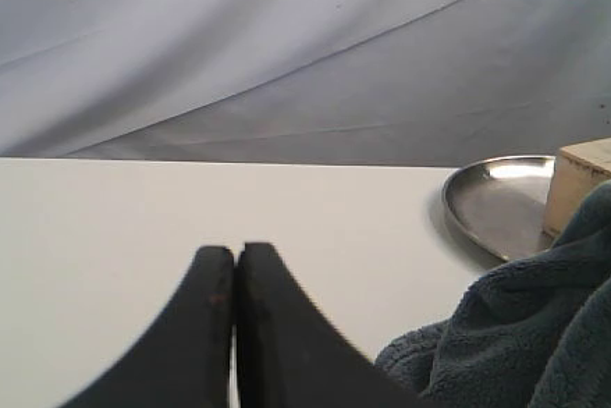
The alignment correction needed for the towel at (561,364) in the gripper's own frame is 8.1 cm right and 4.2 cm down.
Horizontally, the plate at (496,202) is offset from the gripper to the right.
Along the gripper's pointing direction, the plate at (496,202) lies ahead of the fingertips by 30.5 cm.
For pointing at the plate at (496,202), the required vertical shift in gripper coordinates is down.
